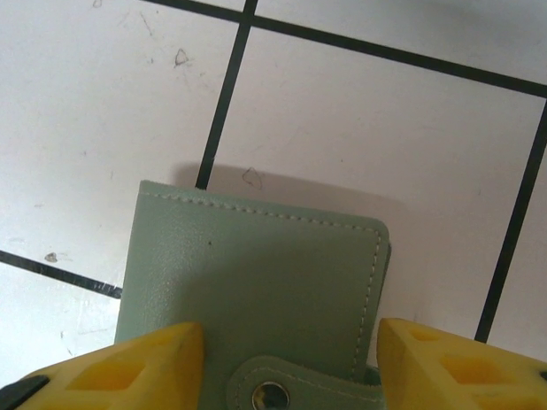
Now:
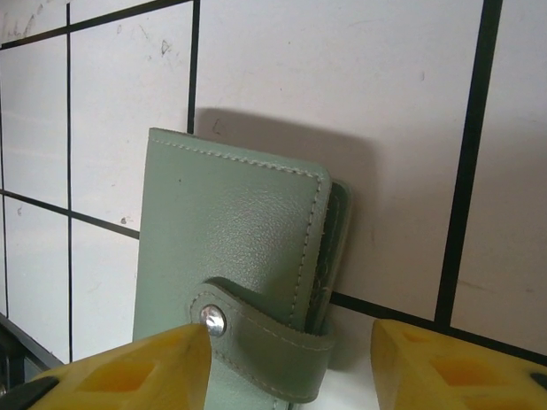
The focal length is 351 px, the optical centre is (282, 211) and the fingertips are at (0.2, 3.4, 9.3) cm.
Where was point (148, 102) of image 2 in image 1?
[136, 112]
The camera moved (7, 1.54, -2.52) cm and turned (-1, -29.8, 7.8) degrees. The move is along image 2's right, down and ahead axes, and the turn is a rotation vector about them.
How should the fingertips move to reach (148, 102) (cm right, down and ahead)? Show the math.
Same point in image 1: (136, 112)
Lens distortion: small
Corrected for the turn = (136, 112) rotated by (1, 29.8, -7.8) degrees = (314, 120)
Disparity in x = 314 - 148 = 166 px
Pixels from centre = 314 - 282 = 32 px
Depth = (focal length * move right - pixels from centre * move ahead) / disparity = (351 * 7 - 32 * (-2.52)) / 166 = (2457 - (-80.64)) / 166 = 2537.64 / 166 = 15.3 cm
Right of the camera = (x - centre x) * depth / focal length = (148 - 282) * 15.3 / 351 = -5.8 cm
Down from the camera = (y - centre y) * depth / focal length = (102 - 211) * 15.3 / 351 = -4.8 cm
From the fingertips = (right, down, depth) - fingertips = (-5.8, -4.8, 15.3) - (0.2, 3.4, 9.3) = (-6.0, -8.2, 6.0) cm
Between the fingers? no
